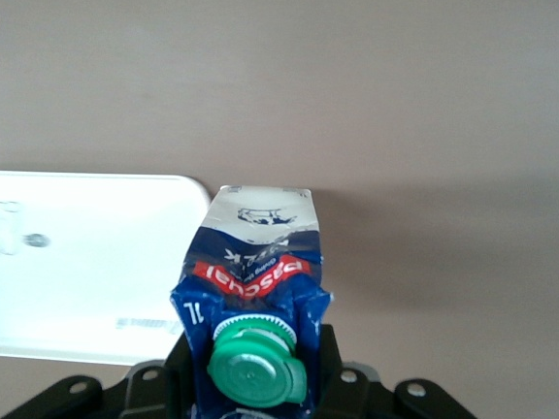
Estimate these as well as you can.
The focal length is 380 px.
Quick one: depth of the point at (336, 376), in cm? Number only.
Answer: 11.5
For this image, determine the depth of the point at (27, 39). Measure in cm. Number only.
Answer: 37.8
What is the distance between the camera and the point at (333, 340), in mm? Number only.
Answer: 140
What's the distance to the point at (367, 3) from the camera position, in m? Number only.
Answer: 0.338
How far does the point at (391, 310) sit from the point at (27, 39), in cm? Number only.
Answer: 46.4
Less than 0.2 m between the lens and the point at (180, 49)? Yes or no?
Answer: No.
